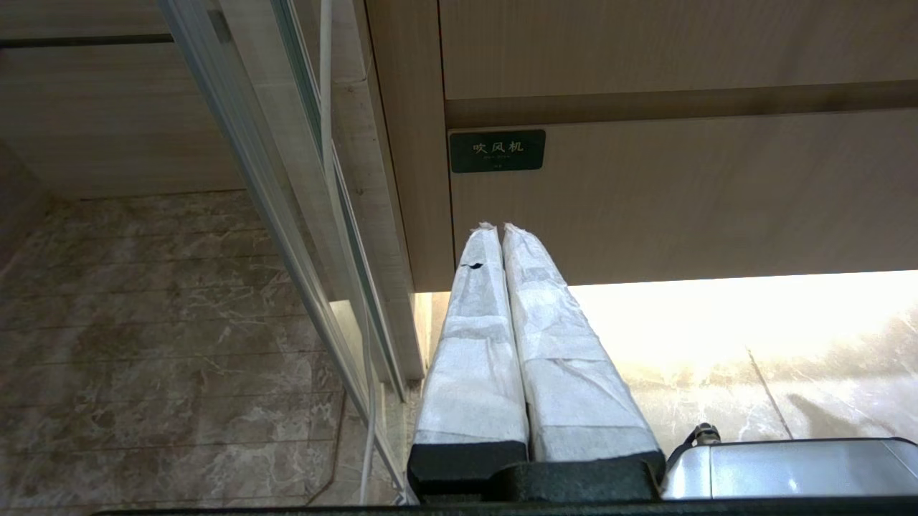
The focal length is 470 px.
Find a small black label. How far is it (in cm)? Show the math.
Pixel: (508, 149)
Endpoints: (449, 153), (543, 149)
Size in pixels = √((543 - 449)² + (153 - 149)²) = 94 px
True size ≈ 9.9 cm
Distance from the camera = focal length · true size / size in pixels = 470 · 9.9 / 94 = 49.5 cm
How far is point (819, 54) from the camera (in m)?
0.423
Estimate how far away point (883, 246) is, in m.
0.622
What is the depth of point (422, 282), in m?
0.647
